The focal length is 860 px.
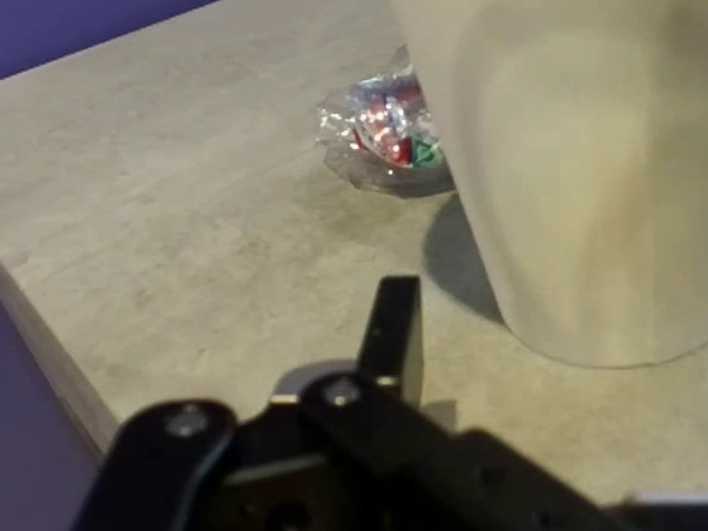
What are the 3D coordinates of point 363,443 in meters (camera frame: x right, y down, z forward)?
(0.001, 0.021, 0.107)

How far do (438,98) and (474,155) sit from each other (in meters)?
0.013

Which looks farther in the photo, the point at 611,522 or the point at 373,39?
the point at 373,39

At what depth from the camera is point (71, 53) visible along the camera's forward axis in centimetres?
47.7

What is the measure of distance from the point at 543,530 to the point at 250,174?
0.771 feet

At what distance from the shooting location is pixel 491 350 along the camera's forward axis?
198 mm

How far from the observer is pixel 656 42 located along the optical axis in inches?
5.20

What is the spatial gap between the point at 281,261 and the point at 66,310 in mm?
61

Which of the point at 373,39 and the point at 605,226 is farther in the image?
the point at 373,39

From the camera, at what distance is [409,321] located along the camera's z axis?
0.456 feet

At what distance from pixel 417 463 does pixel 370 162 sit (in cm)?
18.1

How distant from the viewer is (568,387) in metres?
0.182

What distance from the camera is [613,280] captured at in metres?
0.167

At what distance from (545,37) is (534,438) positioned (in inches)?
3.23

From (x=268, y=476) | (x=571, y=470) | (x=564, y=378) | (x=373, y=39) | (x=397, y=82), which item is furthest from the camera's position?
(x=373, y=39)

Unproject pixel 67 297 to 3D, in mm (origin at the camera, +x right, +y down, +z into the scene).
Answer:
(-81, 9, 265)

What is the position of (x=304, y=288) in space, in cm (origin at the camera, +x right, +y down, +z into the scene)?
(-1.3, 0.6, 23.9)

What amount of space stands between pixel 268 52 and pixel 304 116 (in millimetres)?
88

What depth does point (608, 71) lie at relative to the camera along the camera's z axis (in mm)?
136

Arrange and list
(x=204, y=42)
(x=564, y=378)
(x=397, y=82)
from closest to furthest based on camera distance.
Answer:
(x=564, y=378)
(x=397, y=82)
(x=204, y=42)

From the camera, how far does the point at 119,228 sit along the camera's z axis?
29.5 cm

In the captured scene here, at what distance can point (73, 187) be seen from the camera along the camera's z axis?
331 millimetres

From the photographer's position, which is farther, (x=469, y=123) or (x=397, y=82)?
(x=397, y=82)
